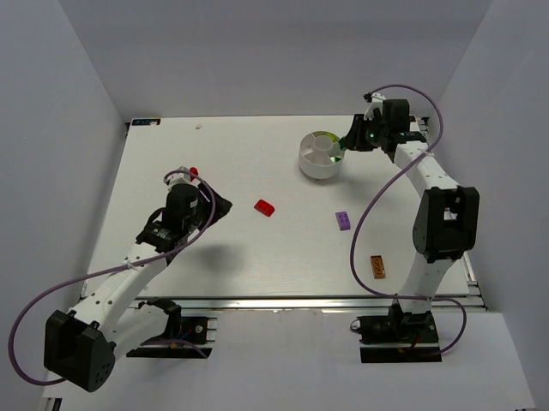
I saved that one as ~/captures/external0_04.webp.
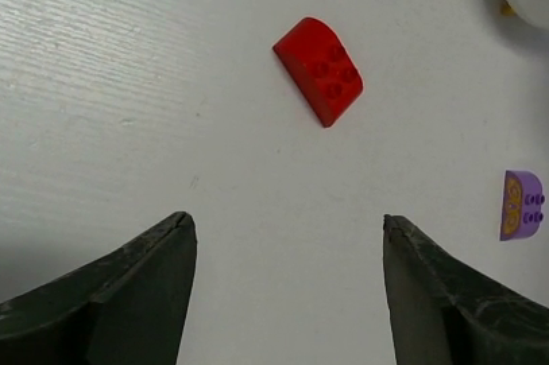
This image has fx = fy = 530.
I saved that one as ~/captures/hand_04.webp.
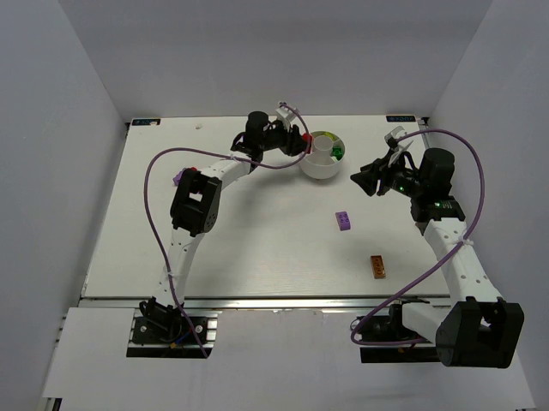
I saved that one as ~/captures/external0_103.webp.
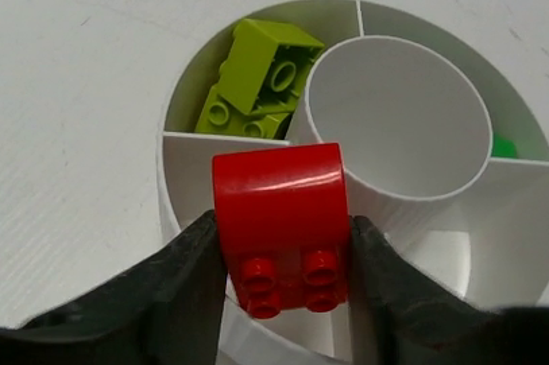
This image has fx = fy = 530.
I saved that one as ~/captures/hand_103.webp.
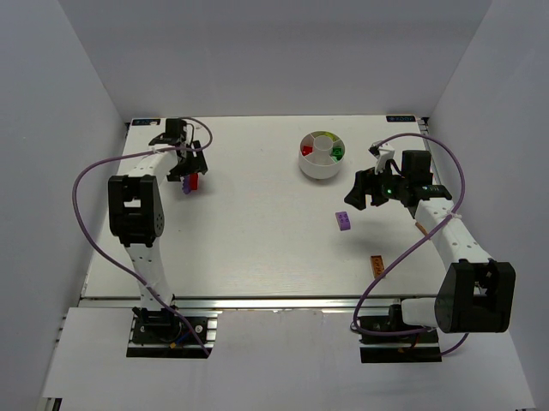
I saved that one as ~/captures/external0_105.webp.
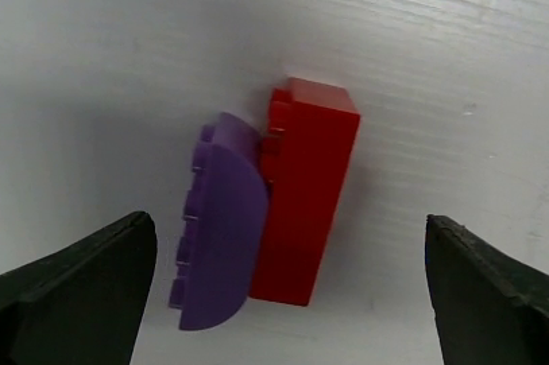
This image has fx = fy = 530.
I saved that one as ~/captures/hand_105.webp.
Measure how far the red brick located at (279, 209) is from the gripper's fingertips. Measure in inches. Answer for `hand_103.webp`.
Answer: 0.9 inches.
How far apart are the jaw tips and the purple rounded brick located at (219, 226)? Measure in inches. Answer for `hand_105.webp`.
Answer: 0.8 inches.
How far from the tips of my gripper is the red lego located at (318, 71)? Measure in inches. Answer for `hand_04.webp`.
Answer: 7.0 inches.
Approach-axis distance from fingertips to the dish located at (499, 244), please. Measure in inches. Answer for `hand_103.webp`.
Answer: 1.5 inches.
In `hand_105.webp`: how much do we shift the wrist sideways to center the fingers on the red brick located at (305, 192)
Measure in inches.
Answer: 0.2 inches right.
